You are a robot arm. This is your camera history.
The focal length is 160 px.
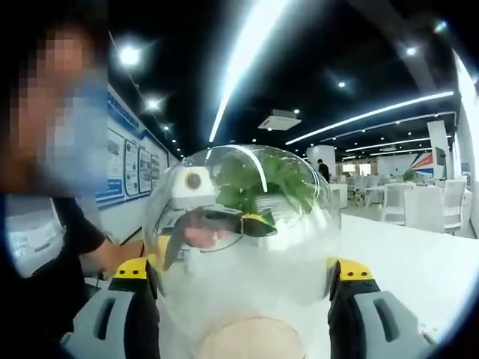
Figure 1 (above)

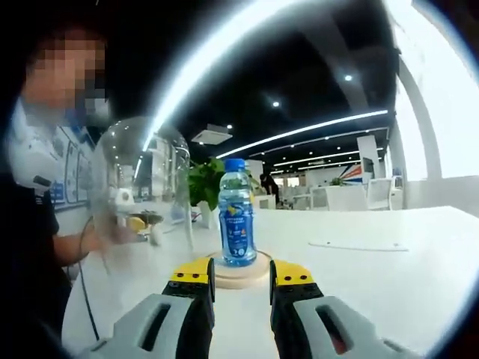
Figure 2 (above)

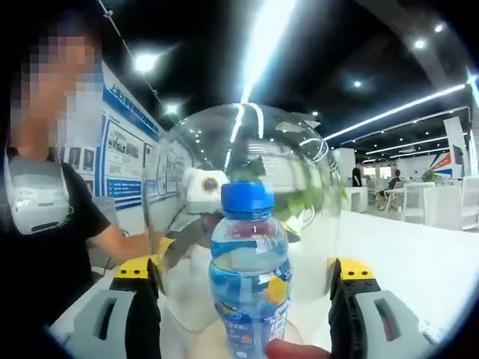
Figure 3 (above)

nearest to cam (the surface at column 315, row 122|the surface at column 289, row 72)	The surface at column 289, row 72
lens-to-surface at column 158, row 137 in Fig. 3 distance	10.7 ft
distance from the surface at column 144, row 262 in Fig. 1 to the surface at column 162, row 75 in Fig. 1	9.7 ft
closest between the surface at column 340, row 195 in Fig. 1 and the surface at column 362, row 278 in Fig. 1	The surface at column 362, row 278 in Fig. 1
